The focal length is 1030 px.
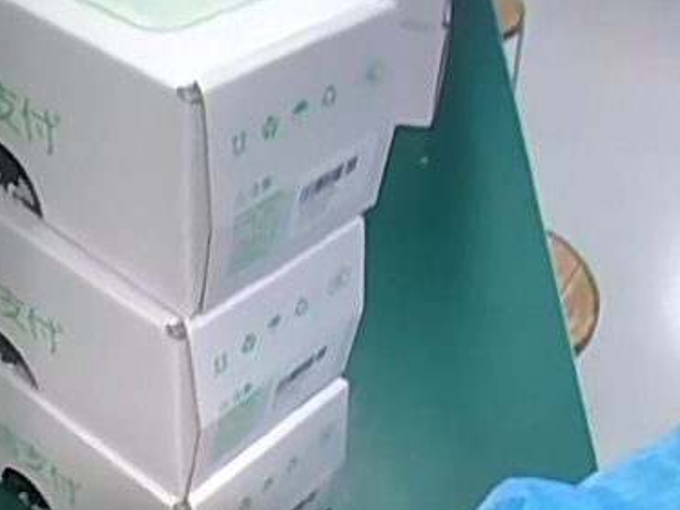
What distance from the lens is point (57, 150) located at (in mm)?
306

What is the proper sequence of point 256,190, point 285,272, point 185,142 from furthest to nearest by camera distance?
point 285,272
point 256,190
point 185,142

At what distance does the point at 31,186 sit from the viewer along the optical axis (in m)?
0.329

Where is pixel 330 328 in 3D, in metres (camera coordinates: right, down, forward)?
(-0.003, 0.026, 0.367)

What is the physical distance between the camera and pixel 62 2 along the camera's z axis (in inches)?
11.37

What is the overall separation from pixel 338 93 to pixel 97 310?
100 mm

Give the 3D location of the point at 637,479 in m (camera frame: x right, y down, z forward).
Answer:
(0.113, 0.086, 0.391)

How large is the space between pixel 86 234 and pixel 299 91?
0.085 metres

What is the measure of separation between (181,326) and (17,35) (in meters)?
0.095

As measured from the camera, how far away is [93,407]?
35.4cm

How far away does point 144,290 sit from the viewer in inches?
12.19

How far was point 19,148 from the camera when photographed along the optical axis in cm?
32.2

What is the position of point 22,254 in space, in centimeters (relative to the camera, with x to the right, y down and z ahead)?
(-10.2, 0.0, 33.6)

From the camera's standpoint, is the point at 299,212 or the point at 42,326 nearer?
the point at 299,212

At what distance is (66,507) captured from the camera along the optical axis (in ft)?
1.313

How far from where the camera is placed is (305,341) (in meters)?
0.355

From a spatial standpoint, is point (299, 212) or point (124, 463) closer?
point (299, 212)

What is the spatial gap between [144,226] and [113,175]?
1.7cm

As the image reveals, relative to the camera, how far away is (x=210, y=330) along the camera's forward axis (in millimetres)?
307

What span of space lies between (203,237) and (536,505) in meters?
0.165

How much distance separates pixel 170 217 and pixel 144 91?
0.125 feet

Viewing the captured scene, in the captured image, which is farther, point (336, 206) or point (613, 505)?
point (613, 505)

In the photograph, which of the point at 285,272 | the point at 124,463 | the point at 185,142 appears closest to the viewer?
the point at 185,142
